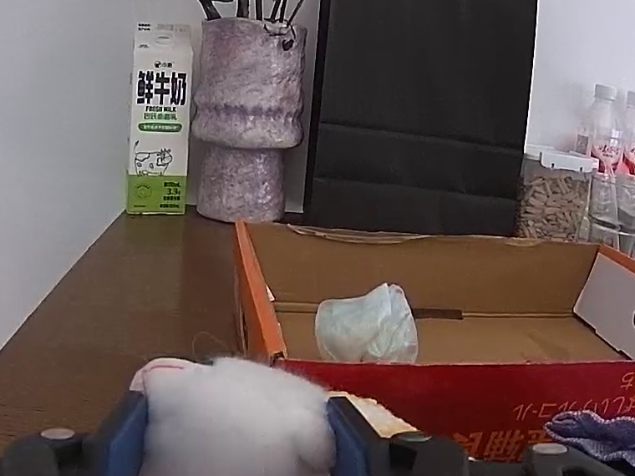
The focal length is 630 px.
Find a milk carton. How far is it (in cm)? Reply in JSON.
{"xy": [161, 55], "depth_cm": 71.5}
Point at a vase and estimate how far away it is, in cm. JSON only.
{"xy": [250, 78], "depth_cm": 69.0}
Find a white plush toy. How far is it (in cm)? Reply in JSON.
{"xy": [241, 447], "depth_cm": 12.8}
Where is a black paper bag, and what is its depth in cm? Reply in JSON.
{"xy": [421, 73], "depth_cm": 69.1}
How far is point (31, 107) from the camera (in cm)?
83.6
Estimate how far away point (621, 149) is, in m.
0.76
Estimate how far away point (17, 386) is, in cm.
35.7
